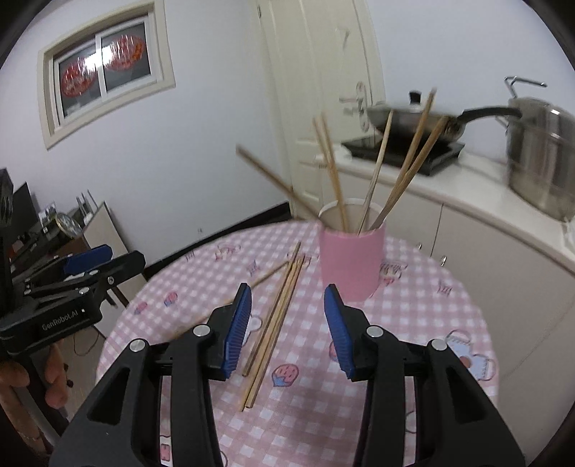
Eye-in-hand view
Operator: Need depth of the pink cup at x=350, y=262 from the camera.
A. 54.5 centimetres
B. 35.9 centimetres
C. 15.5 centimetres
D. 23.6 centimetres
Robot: D.
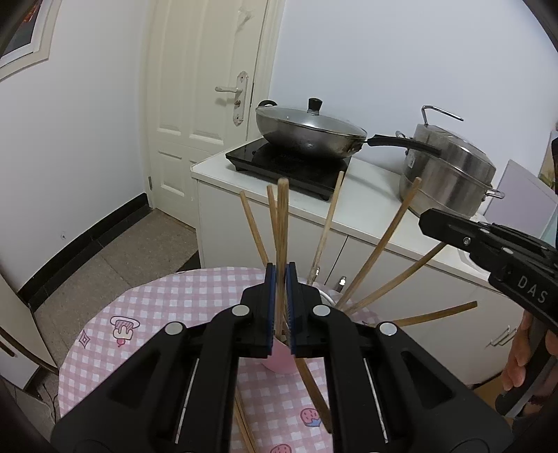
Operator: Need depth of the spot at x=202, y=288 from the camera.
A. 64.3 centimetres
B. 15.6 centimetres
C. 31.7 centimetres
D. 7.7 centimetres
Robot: C.
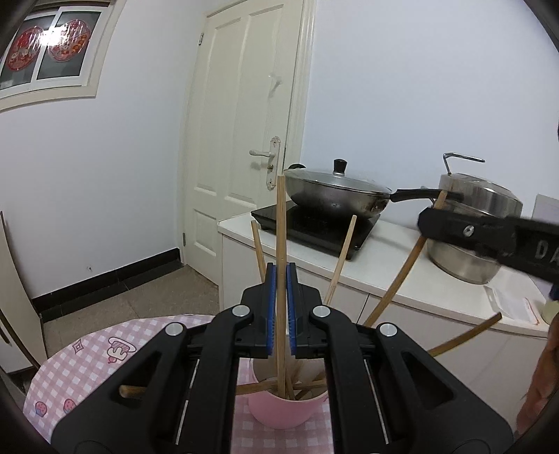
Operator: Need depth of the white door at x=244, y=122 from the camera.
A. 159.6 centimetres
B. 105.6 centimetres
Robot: B.
